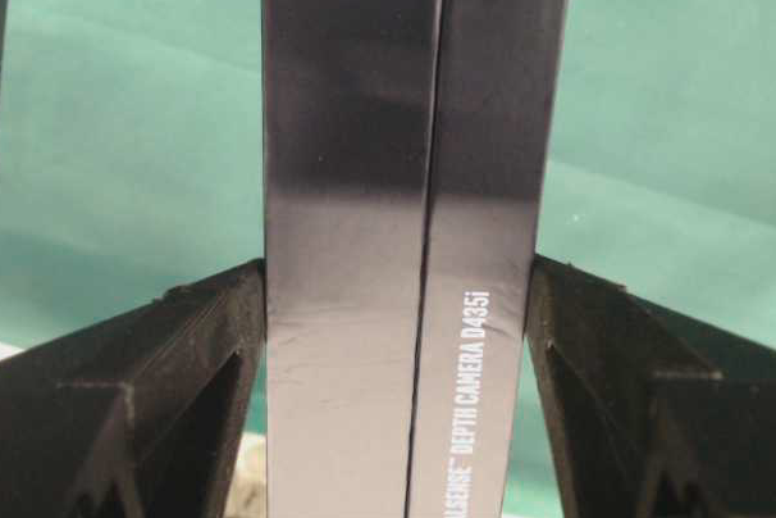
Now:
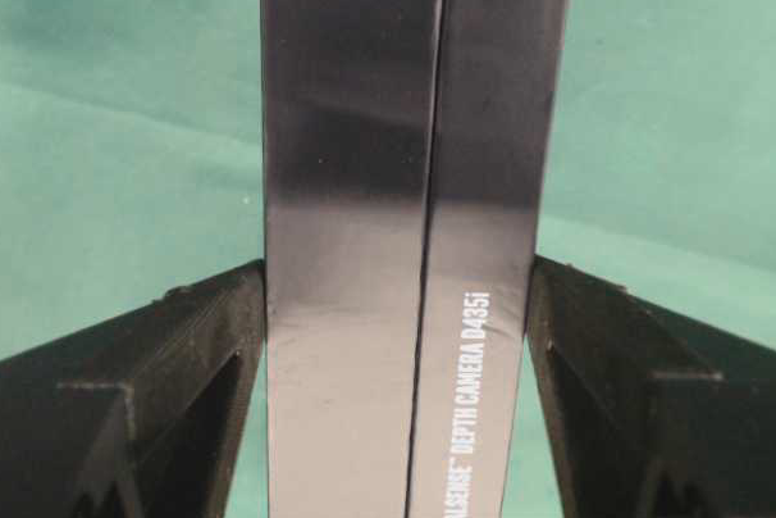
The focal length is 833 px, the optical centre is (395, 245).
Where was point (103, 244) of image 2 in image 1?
[237, 164]
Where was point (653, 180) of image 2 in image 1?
[621, 136]
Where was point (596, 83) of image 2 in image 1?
[582, 67]
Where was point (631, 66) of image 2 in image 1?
[607, 55]
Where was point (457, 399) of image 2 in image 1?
moved
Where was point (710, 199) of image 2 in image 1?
[661, 152]
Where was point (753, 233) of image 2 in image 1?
[691, 178]
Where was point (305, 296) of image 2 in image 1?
moved
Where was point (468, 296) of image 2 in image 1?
moved
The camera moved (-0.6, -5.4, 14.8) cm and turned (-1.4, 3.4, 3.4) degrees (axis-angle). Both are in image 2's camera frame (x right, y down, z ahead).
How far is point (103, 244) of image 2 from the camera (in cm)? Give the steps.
Same point in image 1: (237, 164)
Lens distortion: small
Without the rotation = (237, 164) rotated by (1.4, -3.4, -3.4) degrees = (179, 153)
Disparity in y = 153 − 244 = -91 px
Pixels from centre = 153 − 245 = -92 px
Depth = (focal length × move down − pixels from centre × move ahead) / disparity = (833 × (-5.4) − (-92) × 14.8) / (-91) = (-4498.2 − (-1361.6)) / (-91) = -3136.6 / (-91) = 34.5 cm
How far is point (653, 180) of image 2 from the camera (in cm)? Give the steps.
Same point in image 1: (621, 136)
Lens distortion: small
Without the rotation = (621, 136) rotated by (1.4, -3.4, -3.4) degrees = (562, 105)
Disparity in x = 562 − 653 = -91 px
Pixels from centre = 562 − 395 = 167 px
Depth = (focal length × move right − pixels from centre × move ahead) / disparity = (833 × (-0.6) − 167 × 14.8) / (-91) = (-499.8 − 2471.6) / (-91) = -2971.4 / (-91) = 32.7 cm
